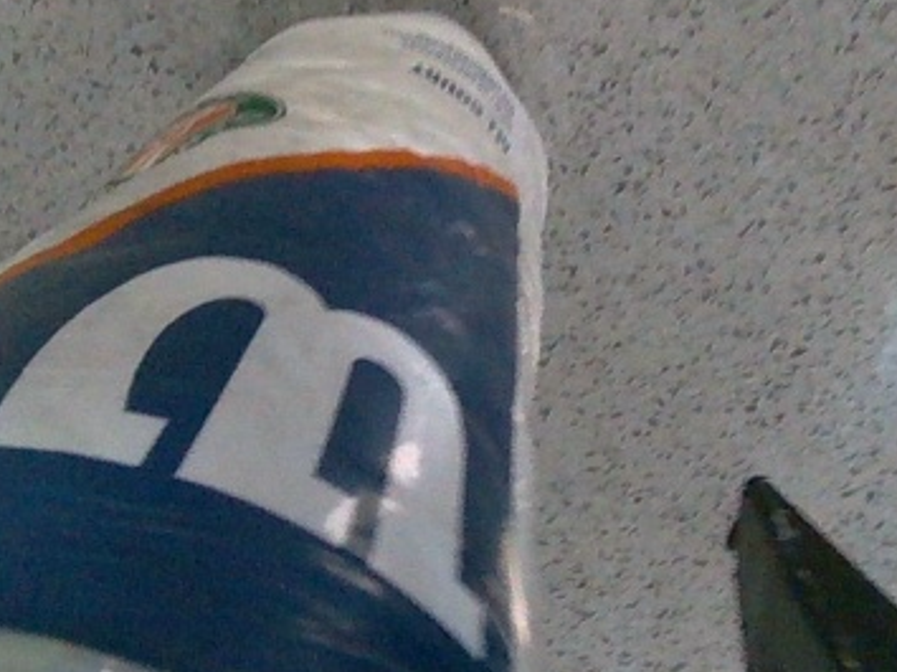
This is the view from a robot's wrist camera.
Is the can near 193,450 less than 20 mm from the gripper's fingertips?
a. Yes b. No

b

